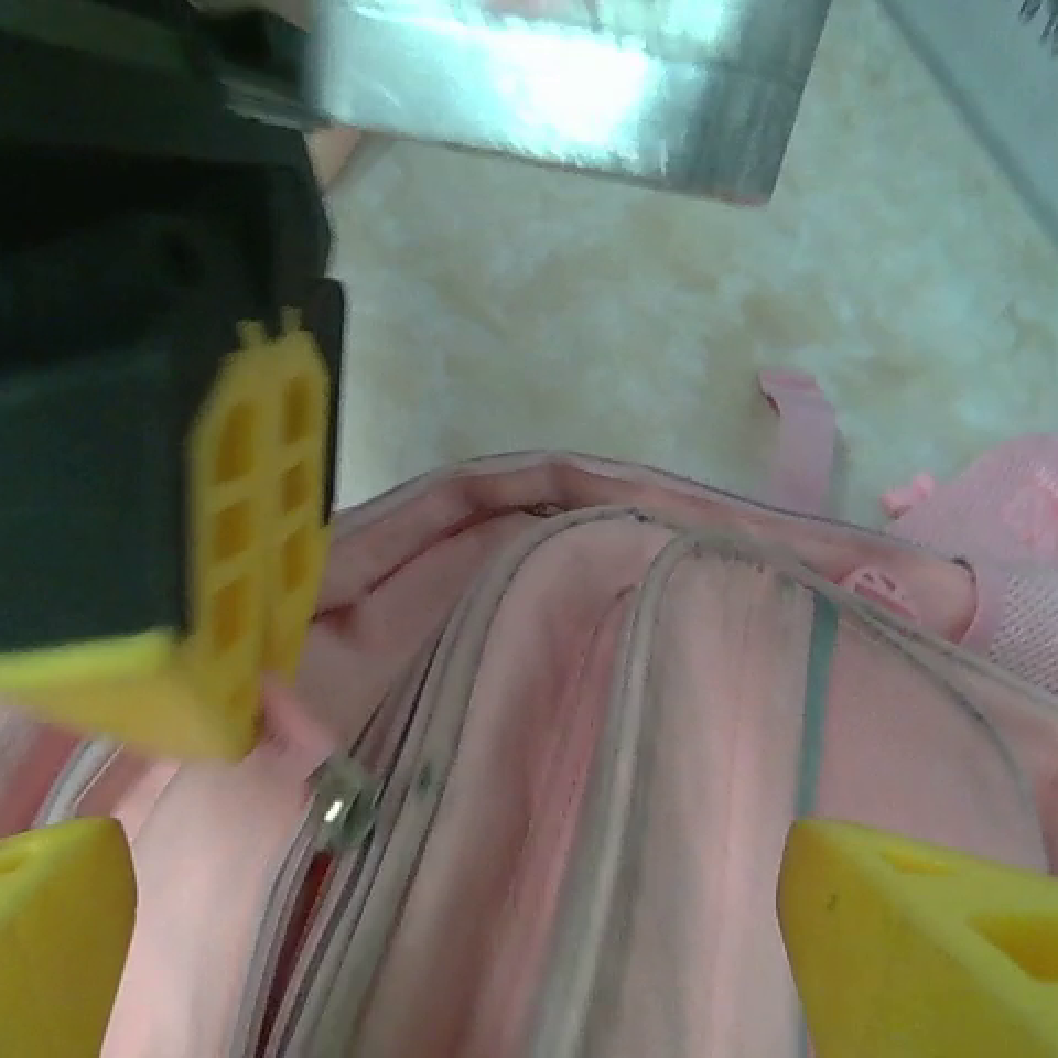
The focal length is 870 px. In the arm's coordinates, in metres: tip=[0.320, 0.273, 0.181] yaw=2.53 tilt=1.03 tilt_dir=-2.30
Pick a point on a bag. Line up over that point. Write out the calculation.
Bag: pixel (589, 673)
Where the gripper would land: (394, 939)
Gap right in the picture ≈ 0.044 m
Gap up in the picture ≈ 0.056 m
Picture right, in the arm's axes = (cos(yaw), sin(yaw)) = (cos(2.53), sin(2.53)) = (-0.819, 0.574)
Picture up, in the arm's axes = (-sin(yaw), cos(yaw)) = (-0.574, -0.819)
Move = gap right * picture right + gap up * picture up = 0.044 * (-0.819, 0.574) + 0.056 * (-0.574, -0.819) = (-0.068, -0.021) m
New position = tip + move = (0.320, 0.273) + (-0.068, -0.021) = (0.252, 0.252) m
Distance to move = sqrt((-0.068)^2 + (-0.021)^2) = 0.071 m
Already lined up (within 0.02 m)? 0.071 >= 0.02, so no
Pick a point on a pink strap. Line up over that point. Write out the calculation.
Pink strap: pixel (803, 461)
Where the gripper would land: (394, 939)
Gap right in the picture ≈ 0.179 m
Gap up in the picture ≈ 0.200 m
Picture right, in the arm's axes = (cos(yaw), sin(yaw)) = (cos(2.53), sin(2.53)) = (-0.819, 0.574)
Picture up, in the arm's axes = (-sin(yaw), cos(yaw)) = (-0.574, -0.819)
Move = gap right * picture right + gap up * picture up = 0.179 * (-0.819, 0.574) + 0.200 * (-0.574, -0.819) = (-0.261, -0.061) m
New position = tip + move = (0.320, 0.273) + (-0.261, -0.061) = (0.059, 0.212) m
Distance to move = sqrt((-0.261)^2 + (-0.061)^2) = 0.268 m
Already lined up (within 0.02 m)? 0.268 >= 0.02, so no
